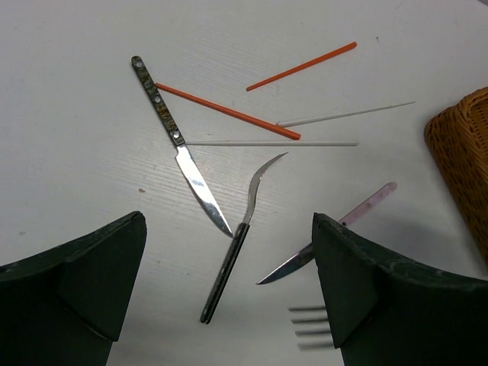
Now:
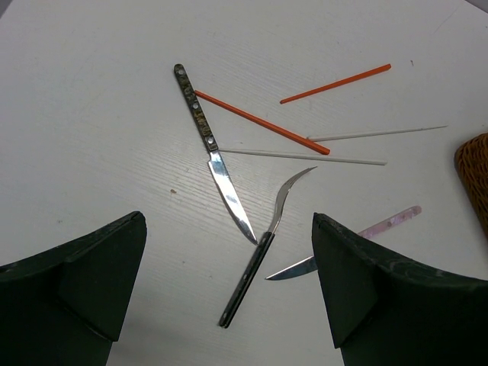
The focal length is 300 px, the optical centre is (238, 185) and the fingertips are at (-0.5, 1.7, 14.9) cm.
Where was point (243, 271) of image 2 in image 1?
[220, 265]
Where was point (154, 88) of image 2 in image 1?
[112, 83]
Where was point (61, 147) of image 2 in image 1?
[15, 154]
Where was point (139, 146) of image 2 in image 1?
[101, 147]
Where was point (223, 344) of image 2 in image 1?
[206, 340]
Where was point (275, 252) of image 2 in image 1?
[251, 242]
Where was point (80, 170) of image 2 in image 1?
[39, 177]
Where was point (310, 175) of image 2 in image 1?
[282, 162]
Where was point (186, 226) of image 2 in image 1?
[158, 225]
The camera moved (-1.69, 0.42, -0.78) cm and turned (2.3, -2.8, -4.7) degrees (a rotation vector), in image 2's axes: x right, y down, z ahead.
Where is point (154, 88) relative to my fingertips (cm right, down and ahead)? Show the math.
Same point in image 1: (112, 83)
Lens distortion: small
Corrected for the turn = (112, 83) rotated by (-2.3, 2.8, 4.7) degrees = (138, 89)
Parallax in x = 138 - 154 = -16 px
Pixels from centre = 138 - 238 = -100 px
Depth = (focal length * move right - pixels from centre * move ahead) / parallax = (300 * (-1.69) - (-100) * (-0.78)) / (-16) = (-507 - 78) / (-16) = -585 / (-16) = 36.6 cm
Right of the camera: about -10.3 cm
Down from the camera: about -12.0 cm
From the fingertips = (right, down, depth) - fingertips = (-10.3, -12.0, 36.6) - (-0.5, 1.7, 14.9) = (-9.8, -13.7, 21.7) cm
Between the fingers? no
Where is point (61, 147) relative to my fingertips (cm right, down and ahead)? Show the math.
Same point in image 1: (15, 154)
Lens distortion: small
Corrected for the turn = (15, 154) rotated by (-2.3, 2.8, 4.7) degrees = (41, 150)
Parallax in x = 41 - 61 = -20 px
Pixels from centre = 41 - 238 = -197 px
Depth = (focal length * move right - pixels from centre * move ahead) / parallax = (300 * (-1.69) - (-197) * (-0.78)) / (-20) = (-507 - 153.66) / (-20) = -660.66 / (-20) = 33.0 cm
Right of the camera: about -19.7 cm
Down from the camera: about -4.3 cm
From the fingertips = (right, down, depth) - fingertips = (-19.7, -4.3, 33.0) - (-0.5, 1.7, 14.9) = (-19.2, -6.0, 18.1) cm
Between the fingers? no
